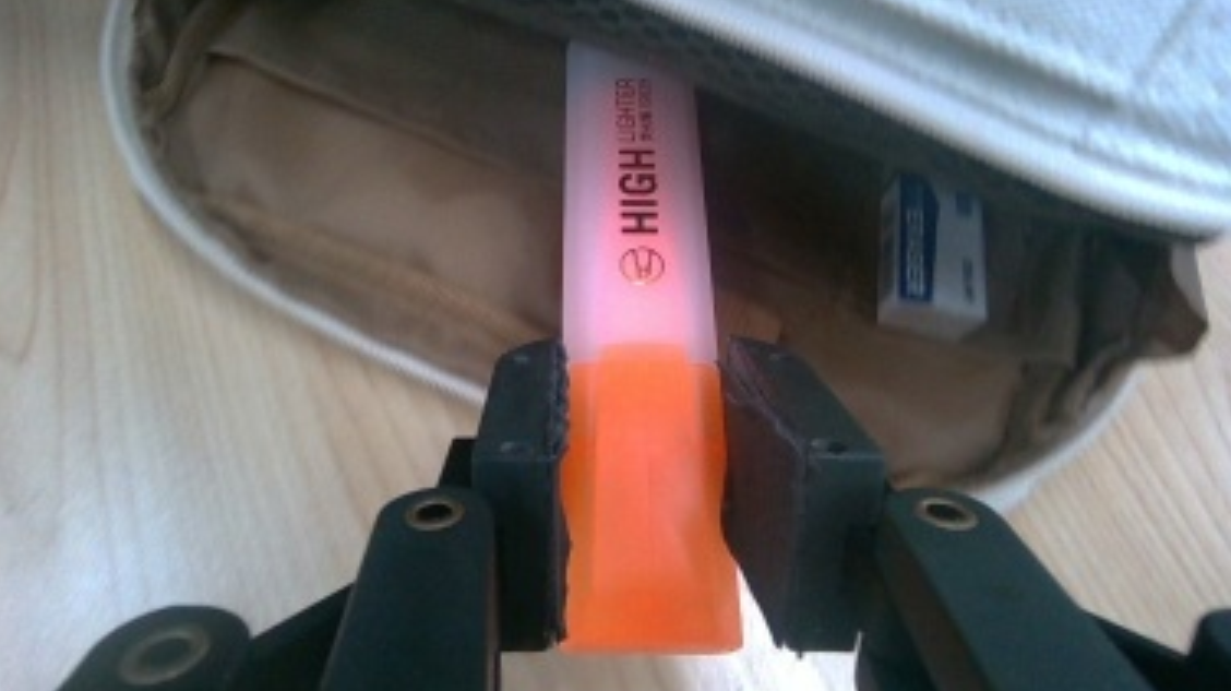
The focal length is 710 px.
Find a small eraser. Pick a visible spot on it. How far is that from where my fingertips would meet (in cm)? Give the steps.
Where the fingertips would meet: at (637, 397), depth ≈ 11.2 cm
Small eraser: at (934, 257), depth ≈ 14.4 cm
Ahead = object depth - fingertip depth = 14.4 - 11.2 = 3.2 cm
Right of the fingertips ≈ 6.3 cm
Down from the fingertips ≈ -2.7 cm
Distance = √(ahead² + right² + down²) = √(3.2² + 6.3² + (-2.7)²) = 7.6 cm
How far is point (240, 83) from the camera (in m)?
0.172
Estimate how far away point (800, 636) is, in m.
0.073
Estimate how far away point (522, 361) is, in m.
0.089
